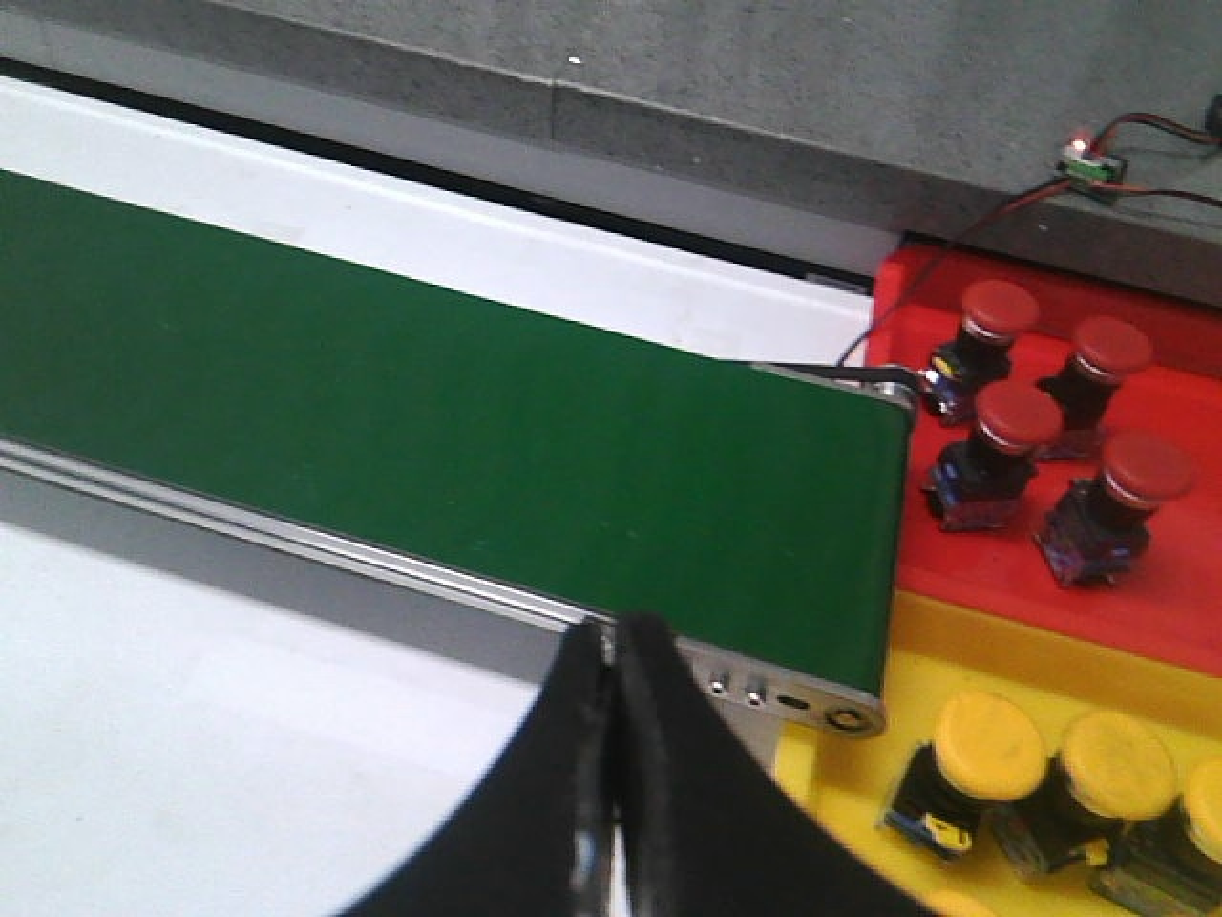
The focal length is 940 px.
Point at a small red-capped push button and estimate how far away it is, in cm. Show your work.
Position in the image: (1016, 415)
Endpoints: (978, 417), (1060, 417)
Apparent size = 1060 − 978 = 82 px
Physical size ≈ 3.6 cm
Distance from the camera = focal length × physical size ÷ apparent size = 940 × 3.6 ÷ 82 = 41.3 cm
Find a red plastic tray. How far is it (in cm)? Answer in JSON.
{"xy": [1165, 610], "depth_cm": 44.9}
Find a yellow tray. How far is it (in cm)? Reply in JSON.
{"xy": [948, 648], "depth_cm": 41.9}
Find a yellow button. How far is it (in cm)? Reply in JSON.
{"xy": [990, 755], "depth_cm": 31.6}
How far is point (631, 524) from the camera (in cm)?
37.5
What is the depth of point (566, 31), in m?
0.581
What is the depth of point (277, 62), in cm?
58.9
